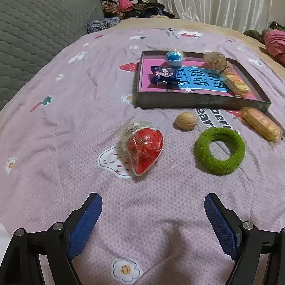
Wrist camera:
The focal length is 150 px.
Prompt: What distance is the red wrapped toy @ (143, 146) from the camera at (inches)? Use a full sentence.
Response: From the viewpoint of this photo, the red wrapped toy @ (143, 146) is 6.8 inches away.

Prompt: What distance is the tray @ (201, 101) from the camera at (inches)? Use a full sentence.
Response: From the viewpoint of this photo, the tray @ (201, 101) is 10.7 inches away.

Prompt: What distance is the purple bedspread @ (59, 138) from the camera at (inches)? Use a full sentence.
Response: From the viewpoint of this photo, the purple bedspread @ (59, 138) is 8.8 inches away.

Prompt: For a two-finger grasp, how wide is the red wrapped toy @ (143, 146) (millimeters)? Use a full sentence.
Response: The red wrapped toy @ (143, 146) measures 50 millimeters across.

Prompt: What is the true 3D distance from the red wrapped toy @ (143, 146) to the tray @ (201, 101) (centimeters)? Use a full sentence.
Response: The estimated distance from the tray @ (201, 101) to the red wrapped toy @ (143, 146) is 17.0 centimeters.

